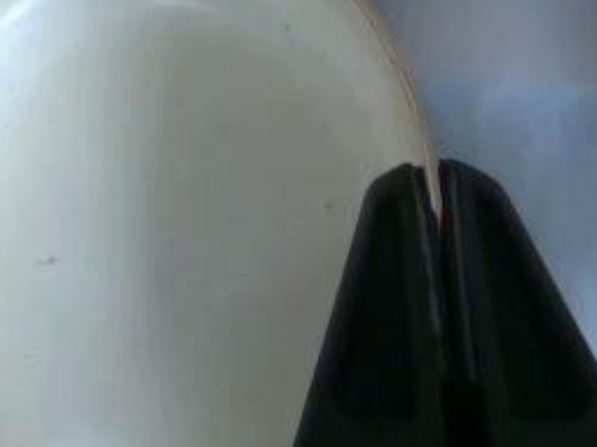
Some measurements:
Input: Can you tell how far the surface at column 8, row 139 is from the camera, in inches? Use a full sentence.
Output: The surface at column 8, row 139 sits 7.6 inches from the camera.
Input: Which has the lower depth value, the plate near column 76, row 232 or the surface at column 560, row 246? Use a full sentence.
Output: The plate near column 76, row 232 and the surface at column 560, row 246 differ in depth, and the closer of them is the plate near column 76, row 232.
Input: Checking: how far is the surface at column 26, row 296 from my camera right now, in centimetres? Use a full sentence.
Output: Along the camera's viewing axis, the surface at column 26, row 296 is 19.4 centimetres out.
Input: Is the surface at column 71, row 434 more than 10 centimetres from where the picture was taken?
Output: Yes.
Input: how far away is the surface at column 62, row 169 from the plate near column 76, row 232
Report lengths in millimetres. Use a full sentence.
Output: The distance separating the plate near column 76, row 232 and the surface at column 62, row 169 is roughly 16 millimetres.
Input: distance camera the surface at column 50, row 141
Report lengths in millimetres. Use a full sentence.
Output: Seen from the camera, the surface at column 50, row 141 lies at a depth of 191 millimetres.
